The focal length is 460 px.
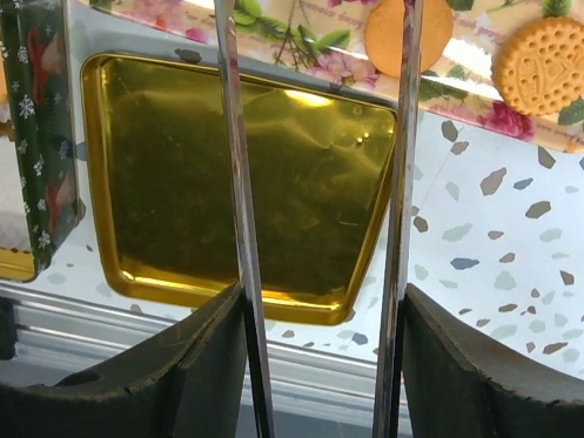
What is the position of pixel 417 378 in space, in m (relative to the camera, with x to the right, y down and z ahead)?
(0.032, 0.041, 0.114)

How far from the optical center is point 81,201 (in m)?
0.309

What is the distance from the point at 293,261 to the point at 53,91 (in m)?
0.173

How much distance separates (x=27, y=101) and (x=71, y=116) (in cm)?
4.9

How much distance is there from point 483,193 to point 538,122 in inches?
2.13

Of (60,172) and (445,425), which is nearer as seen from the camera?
(445,425)

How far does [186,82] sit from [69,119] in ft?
0.236

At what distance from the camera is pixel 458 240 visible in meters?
0.304

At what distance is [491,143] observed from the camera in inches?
10.31

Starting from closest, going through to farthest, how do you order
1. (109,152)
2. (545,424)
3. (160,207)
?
(545,424) < (109,152) < (160,207)

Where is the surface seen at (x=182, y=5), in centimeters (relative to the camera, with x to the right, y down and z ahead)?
(-5.2, -10.3, 23.0)

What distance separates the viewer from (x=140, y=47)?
246 mm

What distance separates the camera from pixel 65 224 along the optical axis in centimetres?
29.3

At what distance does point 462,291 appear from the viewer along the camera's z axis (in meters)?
0.331

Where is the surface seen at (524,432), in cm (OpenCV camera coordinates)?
(2.8, 2.6, 5.2)

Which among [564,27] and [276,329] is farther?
[276,329]

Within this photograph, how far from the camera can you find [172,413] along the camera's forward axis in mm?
74

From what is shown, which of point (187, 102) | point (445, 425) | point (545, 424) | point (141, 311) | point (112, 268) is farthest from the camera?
point (141, 311)

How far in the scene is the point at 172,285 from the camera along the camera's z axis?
1.125ft

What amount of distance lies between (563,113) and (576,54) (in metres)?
0.038

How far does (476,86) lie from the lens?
241 millimetres

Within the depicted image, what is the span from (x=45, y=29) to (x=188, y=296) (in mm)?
190

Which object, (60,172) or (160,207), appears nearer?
(60,172)
